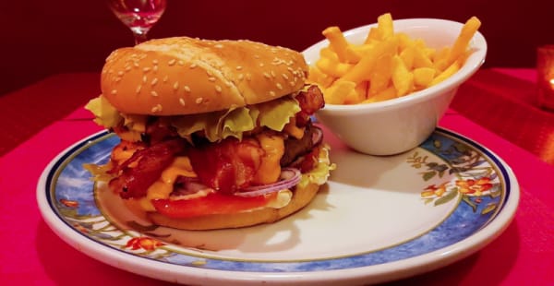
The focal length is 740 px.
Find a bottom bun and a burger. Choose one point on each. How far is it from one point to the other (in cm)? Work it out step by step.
Bottom bun: pixel (239, 217), depth: about 40.2 cm
Burger: pixel (210, 133), depth: about 39.6 cm
Offset across the image: about 4.8 cm
Depth offset = 40.2 - 39.6 = 0.6 cm
Distance = sqrt(offset across the image^2 + depth offset^2) = sqrt(4.8^2 + 0.6^2) = 4.8 cm
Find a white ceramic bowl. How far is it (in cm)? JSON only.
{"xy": [406, 109], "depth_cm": 44.3}
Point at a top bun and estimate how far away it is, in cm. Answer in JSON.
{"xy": [199, 76], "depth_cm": 38.8}
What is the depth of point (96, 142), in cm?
49.4
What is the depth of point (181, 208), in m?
0.396
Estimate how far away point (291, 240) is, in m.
0.396
